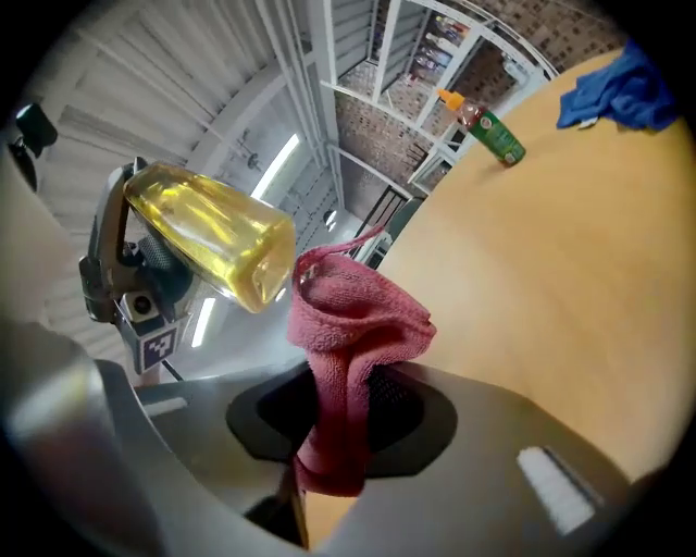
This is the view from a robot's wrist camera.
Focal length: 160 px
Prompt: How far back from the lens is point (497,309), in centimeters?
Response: Seen from the camera, point (497,309) lies at a depth of 12.3 cm.

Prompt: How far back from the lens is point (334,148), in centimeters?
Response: Seen from the camera, point (334,148) lies at a depth of 298.8 cm.

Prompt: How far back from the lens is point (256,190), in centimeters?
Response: Seen from the camera, point (256,190) lies at a depth of 189.7 cm.

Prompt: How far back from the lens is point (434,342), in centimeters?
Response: Seen from the camera, point (434,342) lies at a depth of 17.9 cm.

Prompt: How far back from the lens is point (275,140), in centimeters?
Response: Seen from the camera, point (275,140) lies at a depth of 219.6 cm.

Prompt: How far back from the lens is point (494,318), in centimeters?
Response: Seen from the camera, point (494,318) lies at a depth of 12.1 cm.

